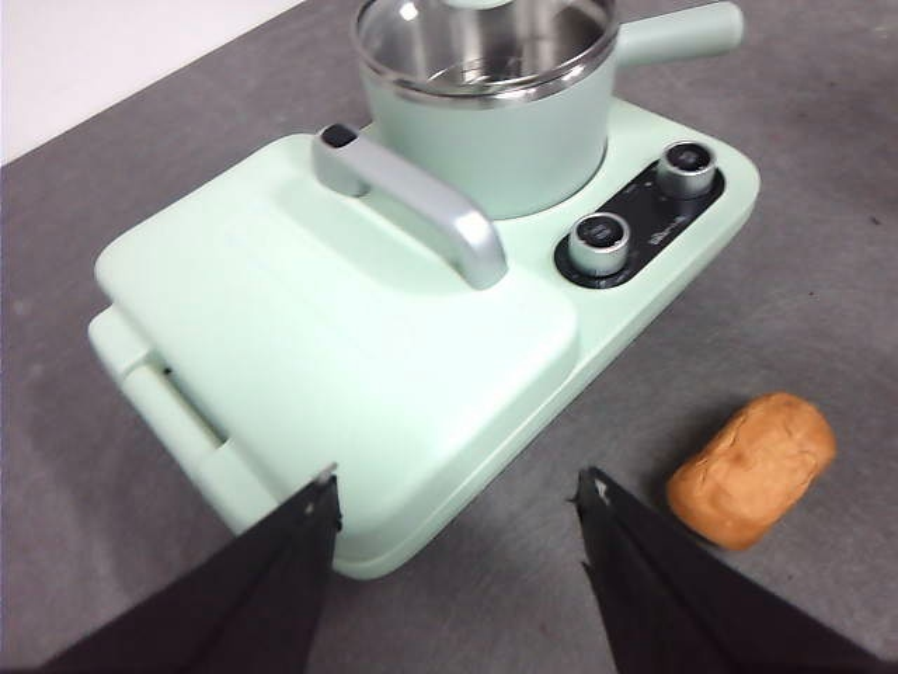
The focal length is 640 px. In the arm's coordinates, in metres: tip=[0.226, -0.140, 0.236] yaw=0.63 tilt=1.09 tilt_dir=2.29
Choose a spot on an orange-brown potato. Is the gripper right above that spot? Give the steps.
Orange-brown potato: at (754, 471)
Where the gripper would land: below the picture
Gap right in the picture ≈ 0.114 m
Gap up in the picture ≈ 0.088 m
Picture right, in the arm's axes = (cos(yaw), sin(yaw)) = (cos(0.63), sin(0.63)) = (0.808, 0.589)
Picture up, in the arm's axes = (-sin(yaw), cos(yaw)) = (-0.589, 0.808)
Move = gap right × picture right + gap up × picture up = 0.114 × (0.808, 0.589) + 0.088 × (-0.589, 0.808) = (0.040, 0.138) m
Target = tip + move = (0.226, -0.140) + (0.040, 0.138) = (0.266, -0.002) m
Length of the move = √(0.040² + 0.138²) = 0.144 m
Lined up (within 0.02 m)? 0.144 ≥ 0.02, so no
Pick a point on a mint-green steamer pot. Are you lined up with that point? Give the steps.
Mint-green steamer pot: at (487, 129)
Where the gripper would land: below the picture
Gap right in the picture ≈ 0.004 m
Gap up in the picture ≈ 0.251 m
Picture right, in the arm's axes = (cos(yaw), sin(yaw)) = (cos(0.63), sin(0.63)) = (0.808, 0.589)
Picture up, in the arm's axes = (-sin(yaw), cos(yaw)) = (-0.589, 0.808)
Move = gap right × picture right + gap up × picture up = 0.004 × (0.808, 0.589) + 0.251 × (-0.589, 0.808) = (-0.145, 0.205) m
Target = tip + move = (0.226, -0.140) + (-0.145, 0.205) = (0.081, 0.065) m
Length of the move = √((-0.145)² + 0.205²) = 0.251 m
Lined up (within 0.02 m)? 0.251 ≥ 0.02, so no
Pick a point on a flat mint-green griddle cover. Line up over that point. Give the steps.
Flat mint-green griddle cover: at (330, 316)
Where the gripper would land: below the picture
Gap right in the picture ≈ -0.086 m
Gap up in the picture ≈ 0.157 m
Picture right, in the arm's axes = (cos(yaw), sin(yaw)) = (cos(0.63), sin(0.63)) = (0.808, 0.589)
Picture up, in the arm's axes = (-sin(yaw), cos(yaw)) = (-0.589, 0.808)
Move = gap right × picture right + gap up × picture up = -0.086 × (0.808, 0.589) + 0.157 × (-0.589, 0.808) = (-0.162, 0.076) m
Target = tip + move = (0.226, -0.140) + (-0.162, 0.076) = (0.064, -0.064) m
Length of the move = √((-0.162)² + 0.076²) = 0.179 m
Already lined up (within 0.02 m)? 0.179 ≥ 0.02, so no
